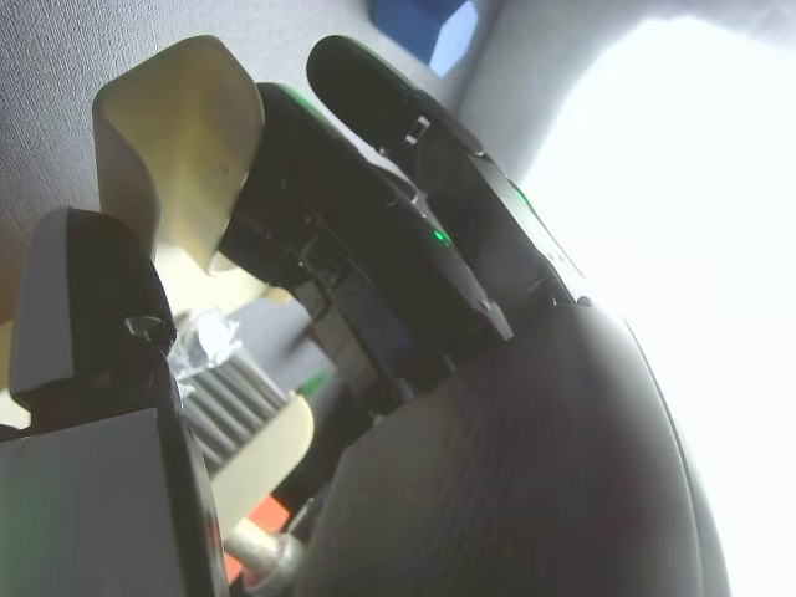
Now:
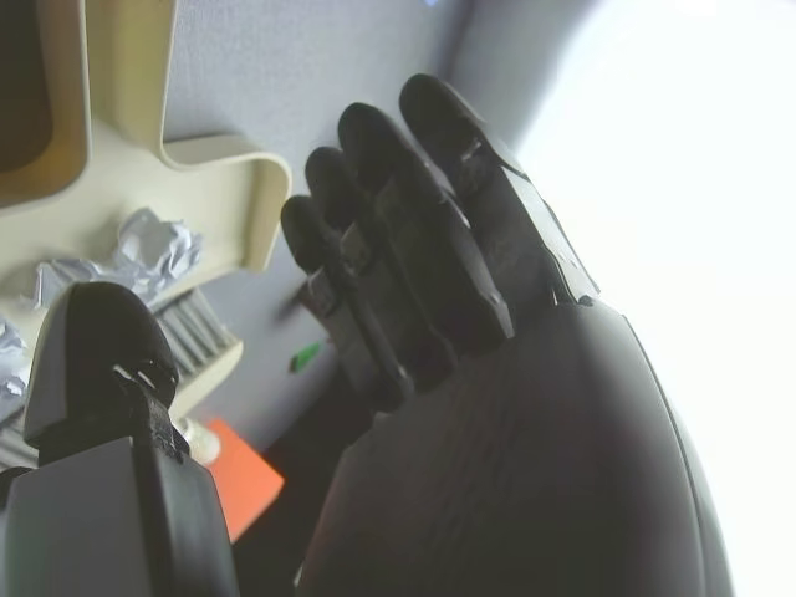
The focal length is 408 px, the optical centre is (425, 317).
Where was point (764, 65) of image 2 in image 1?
[760, 119]
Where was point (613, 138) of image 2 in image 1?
[614, 182]
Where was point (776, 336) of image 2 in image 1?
[779, 372]
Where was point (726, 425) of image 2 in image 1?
[732, 458]
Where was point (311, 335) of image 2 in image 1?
[316, 364]
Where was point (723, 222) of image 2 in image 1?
[723, 262]
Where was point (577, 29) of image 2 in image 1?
[579, 81]
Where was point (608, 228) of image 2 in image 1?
[611, 265]
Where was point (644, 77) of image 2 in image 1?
[644, 127]
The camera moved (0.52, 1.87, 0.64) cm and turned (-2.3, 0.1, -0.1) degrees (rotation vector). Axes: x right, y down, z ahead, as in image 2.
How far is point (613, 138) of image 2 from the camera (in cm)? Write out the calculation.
Same point in image 1: (614, 182)
Lens distortion: small
Corrected for the turn = (614, 182) rotated by (2.3, -0.1, 0.1) degrees = (616, 164)
Disparity in y = 164 - 138 = 26 px
Pixels from centre = 164 - 317 = -153 px
Depth = (focal length * move down - pixels from centre * move ahead) / disparity = (408 * 1.87 - (-153) * 0.64) / 26 = (762.96 - (-97.92)) / 26 = 860.88 / 26 = 33.1 cm
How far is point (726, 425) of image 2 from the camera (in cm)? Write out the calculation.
Same point in image 1: (732, 458)
Lens distortion: small
Corrected for the turn = (732, 458) rotated by (2.3, -0.1, 0.1) degrees = (727, 440)
Disparity in y = 440 - 425 = 15 px
Pixels from centre = 440 - 317 = 123 px
Depth = (focal length * move down - pixels from centre * move ahead) / disparity = (408 * 1.87 - 123 * 0.64) / 15 = (762.96 - 78.72) / 15 = 684.24 / 15 = 45.6 cm
